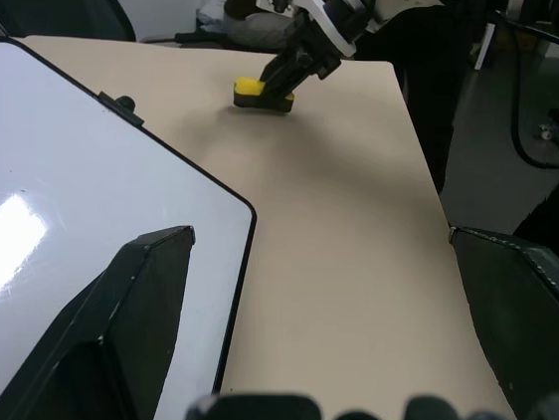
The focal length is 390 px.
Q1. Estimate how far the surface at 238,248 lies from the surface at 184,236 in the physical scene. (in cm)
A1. Somewhere around 16.4 centimeters.

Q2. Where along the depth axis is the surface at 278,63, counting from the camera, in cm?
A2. Around 41.1 centimeters.

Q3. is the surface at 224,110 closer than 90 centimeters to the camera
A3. yes

